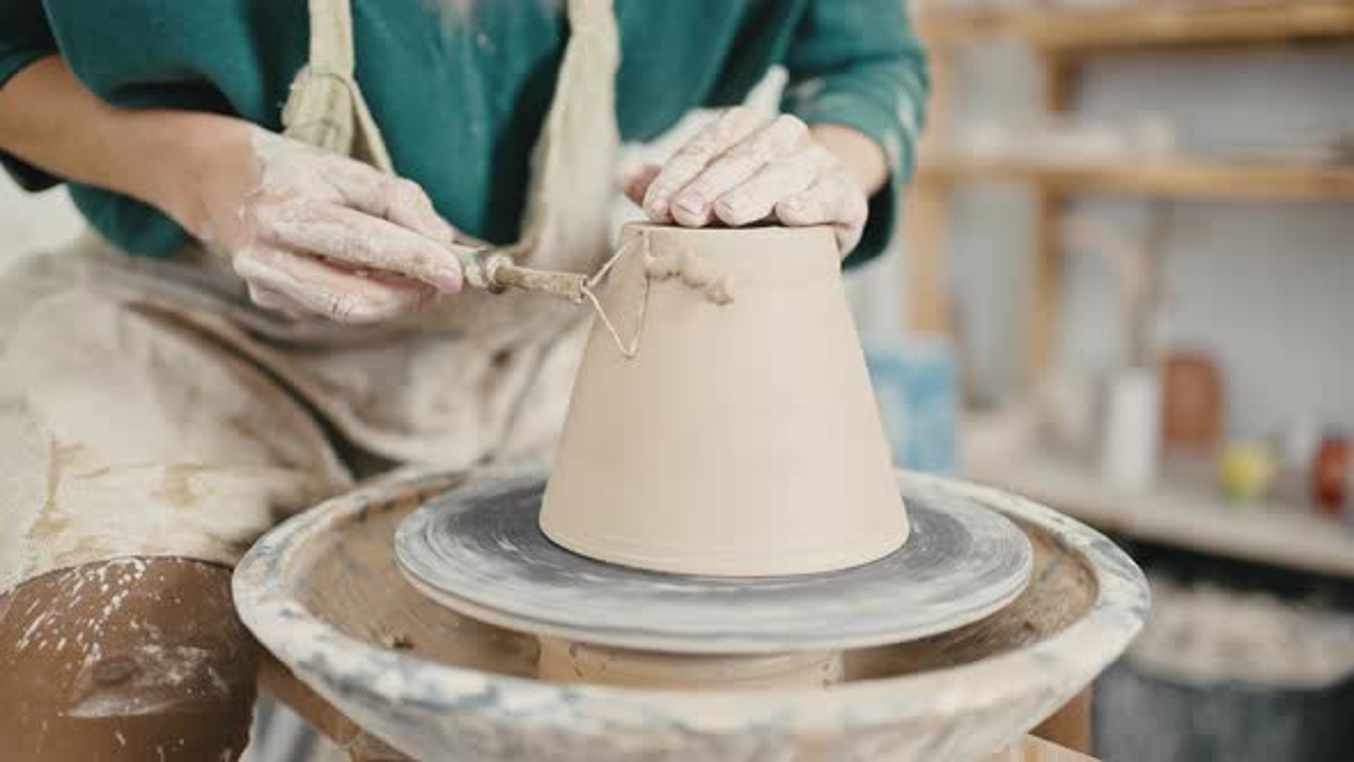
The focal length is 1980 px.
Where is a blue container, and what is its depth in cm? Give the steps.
Position in the image: (916, 400)
Endpoints: (903, 340), (935, 471)
Apparent size = √((935 - 903)² + (471 - 340)²) = 135 px
True size ≈ 14.7 cm
Distance = focal length · true size / apparent size = 1980 · 14.7 / 135 = 215.6 cm
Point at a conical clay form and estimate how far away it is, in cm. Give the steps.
Position in the image: (726, 414)
Endpoints: (721, 230), (730, 574)
Apparent size = √((730 - 721)² + (574 - 230)²) = 344 px
True size ≈ 15.7 cm
Distance = focal length · true size / apparent size = 1980 · 15.7 / 344 = 90.4 cm
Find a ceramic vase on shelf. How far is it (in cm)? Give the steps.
Position in the image: (1132, 430)
Endpoints: (1127, 490), (1137, 368)
Apparent size = √((1137 - 1127)² + (490 - 368)²) = 122 px
True size ≈ 13.9 cm
Distance = focal length · true size / apparent size = 1980 · 13.9 / 122 = 225.6 cm
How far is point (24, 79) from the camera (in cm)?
110.0
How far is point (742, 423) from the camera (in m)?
0.898
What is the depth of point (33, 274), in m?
1.169
